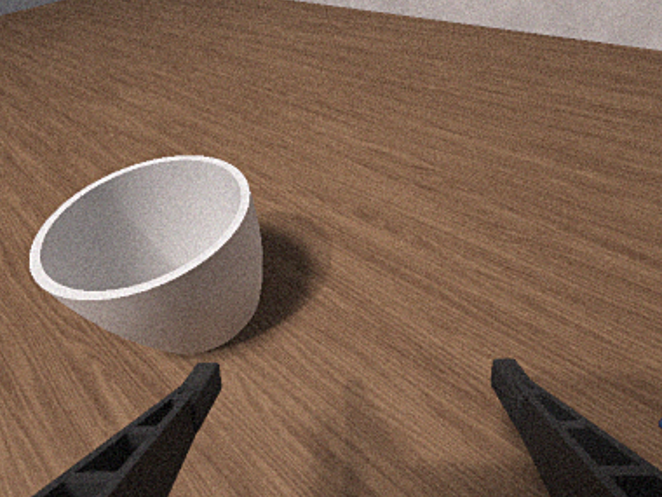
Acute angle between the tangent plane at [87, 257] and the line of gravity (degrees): 7 degrees
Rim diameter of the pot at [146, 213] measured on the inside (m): 0.103 metres
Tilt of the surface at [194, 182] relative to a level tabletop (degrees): 86 degrees
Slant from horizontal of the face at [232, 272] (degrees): 84 degrees
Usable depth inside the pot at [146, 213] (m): 0.078 metres
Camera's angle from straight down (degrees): 43 degrees
